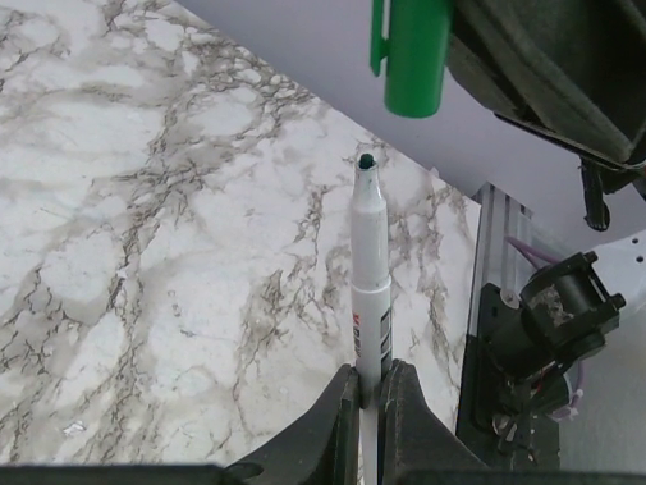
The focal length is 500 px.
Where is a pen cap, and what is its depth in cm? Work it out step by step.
Position in the image: (415, 47)
Edge pixels: (371, 58), (445, 58)
Size in the image = 445 - 371 = 74 px
Real size ≈ 1.3 cm
Depth = focal length * real size / size in the image = 500 * 1.3 / 74 = 8.8 cm
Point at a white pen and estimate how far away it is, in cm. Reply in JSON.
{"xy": [370, 211], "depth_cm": 10.3}
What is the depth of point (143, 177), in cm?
42.9
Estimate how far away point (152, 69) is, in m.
0.503
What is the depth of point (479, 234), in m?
0.674
